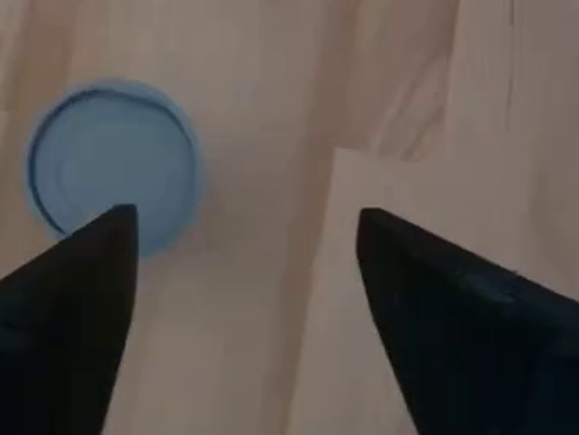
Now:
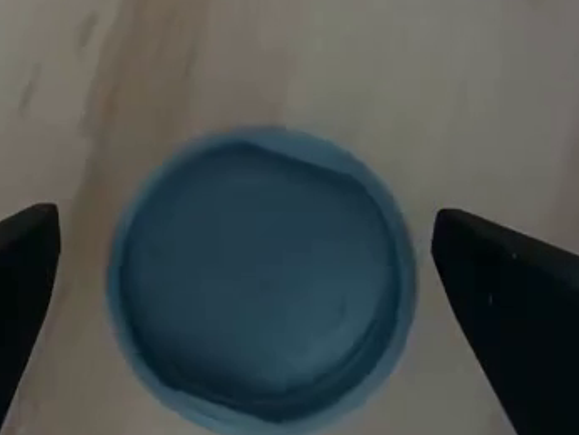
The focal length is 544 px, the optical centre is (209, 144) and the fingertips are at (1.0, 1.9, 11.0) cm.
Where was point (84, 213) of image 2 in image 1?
[5, 157]
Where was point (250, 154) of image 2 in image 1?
[104, 94]
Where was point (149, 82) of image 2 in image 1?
[40, 73]
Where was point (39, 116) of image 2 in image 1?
out of view
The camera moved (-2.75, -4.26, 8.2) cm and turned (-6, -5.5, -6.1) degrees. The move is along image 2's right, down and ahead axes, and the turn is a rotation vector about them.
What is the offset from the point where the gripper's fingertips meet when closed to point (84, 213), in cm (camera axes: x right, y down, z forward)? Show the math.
Match in image 1: (5, 157)
Lens distortion: small
Corrected for the turn = (5, 157) rotated by (6, 5.5, 6.1) degrees = (65, 82)
Shift in y = 82 - 213 = -131 px
Pixels from centre = 82 - 144 = -62 px
Depth = (focal length * move down - pixels from centre * move ahead) / shift = (544 * (-4.26) - (-62) * 8.2) / (-131) = (-2317.44 - (-508.4)) / (-131) = -1809.04 / (-131) = 13.8 cm
Right of the camera = (x - centre x) * depth / focal length = (84 - 209) * 13.8 / 544 = -3.2 cm
Down from the camera = (y - centre y) * depth / focal length = (213 - 144) * 13.8 / 544 = 1.8 cm
From the fingertips = (right, down, depth) - fingertips = (-3.2, 1.8, 13.8) - (1.0, 1.9, 11.0) = (-4.2, -0.1, 2.8) cm
Would closing now pinch that exact spot? no
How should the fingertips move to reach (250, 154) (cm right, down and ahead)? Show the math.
Match in image 1: (104, 94)
Lens distortion: small
Corrected for the turn = (104, 94) rotated by (6, 5.5, 6.1) degrees = (165, 29)
Shift in y = 29 - 154 = -125 px
Pixels from centre = 29 - 144 = -115 px
Depth = (focal length * move down - pixels from centre * move ahead) / shift = (544 * (-4.26) - (-115) * 8.2) / (-125) = (-2317.44 - (-943)) / (-125) = -1374.44 / (-125) = 11.0 cm
Right of the camera = (x - centre x) * depth / focal length = (250 - 209) * 11.0 / 544 = 0.8 cm
Down from the camera = (y - centre y) * depth / focal length = (154 - 144) * 11.0 / 544 = 0.2 cm
From the fingertips = (right, down, depth) - fingertips = (0.8, 0.2, 11.0) - (1.0, 1.9, 11.0) = (-0.2, -1.7, 0.0) cm
Would closing now pinch that exact spot? maybe
